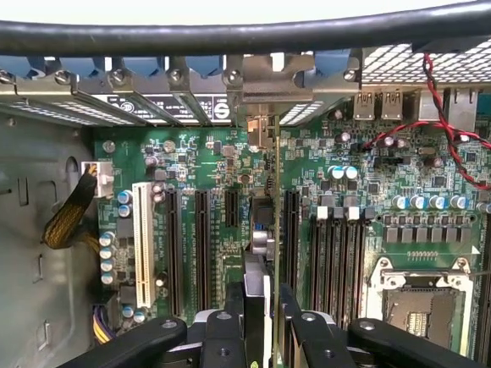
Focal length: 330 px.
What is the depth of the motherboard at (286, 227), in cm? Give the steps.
Actual span ≈ 27.4 cm
Endpoints: (99, 215), (484, 241)
Apparent span = √((484 - 99)² + (241 - 215)²) = 386 px
Depth = focal length × actual span / apparent span = 330 × 27.4 / 386 = 23.4 cm
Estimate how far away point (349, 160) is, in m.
0.23
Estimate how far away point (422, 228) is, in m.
0.23
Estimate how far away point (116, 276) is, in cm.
24.0
